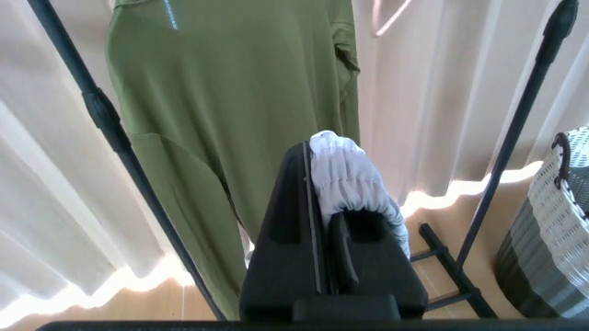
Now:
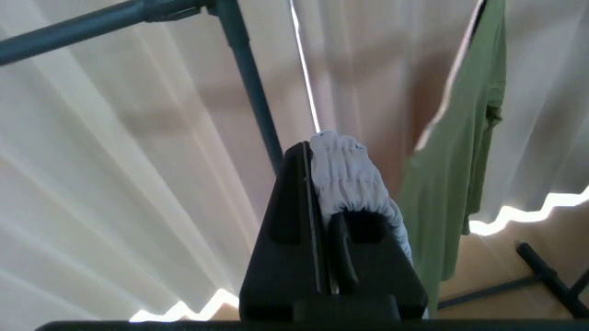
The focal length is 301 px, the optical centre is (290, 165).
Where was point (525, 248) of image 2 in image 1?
[425, 228]
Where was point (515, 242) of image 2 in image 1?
[419, 223]
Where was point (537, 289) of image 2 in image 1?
[429, 262]
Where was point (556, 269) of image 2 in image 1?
[449, 247]
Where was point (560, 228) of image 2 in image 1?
[458, 210]
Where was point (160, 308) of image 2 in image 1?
[45, 289]
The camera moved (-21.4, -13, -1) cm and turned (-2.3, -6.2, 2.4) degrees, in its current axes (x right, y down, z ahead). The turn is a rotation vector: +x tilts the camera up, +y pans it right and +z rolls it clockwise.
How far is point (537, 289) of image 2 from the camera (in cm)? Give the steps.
In image 1: (429, 262)
Lens distortion: small
With the camera's turn undone = (429, 262) rotated by (2.3, 6.2, -2.4) degrees = (473, 247)
Parallax in x = 473 - 537 = -64 px
Pixels from centre = 473 - 290 = 183 px
Depth = (focal length * move right - pixels from centre * move ahead) / parallax = (301 * (-21.4) - 183 * (-1)) / (-64) = (-6441.4 - (-183)) / (-64) = -6258.4 / (-64) = 97.8 cm
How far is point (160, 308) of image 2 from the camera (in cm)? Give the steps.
In image 1: (45, 289)
Lens distortion: small
With the camera's turn undone = (45, 289) rotated by (2.3, 6.2, -2.4) degrees = (103, 275)
Parallax in x = 103 - 160 = -57 px
Pixels from centre = 103 - 290 = -187 px
Depth = (focal length * move right - pixels from centre * move ahead) / parallax = (301 * (-21.4) - (-187) * (-1)) / (-57) = (-6441.4 - 187) / (-57) = -6628.4 / (-57) = 116.3 cm
